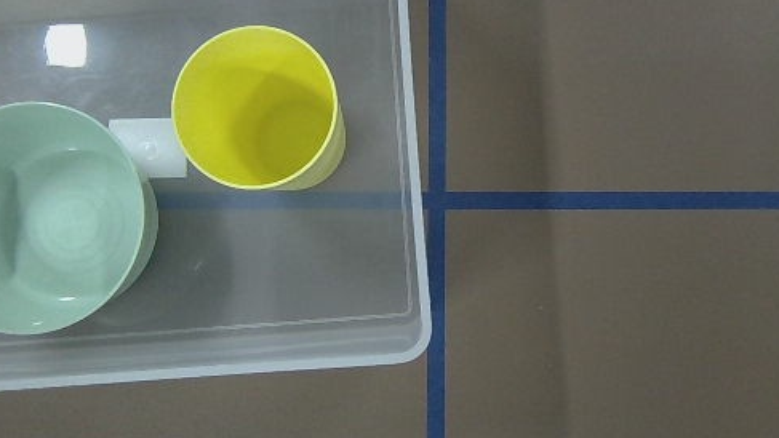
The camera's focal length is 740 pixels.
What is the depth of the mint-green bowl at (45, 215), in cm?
39.1
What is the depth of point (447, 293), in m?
0.42
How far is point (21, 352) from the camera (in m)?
0.42
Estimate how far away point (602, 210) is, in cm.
42.4
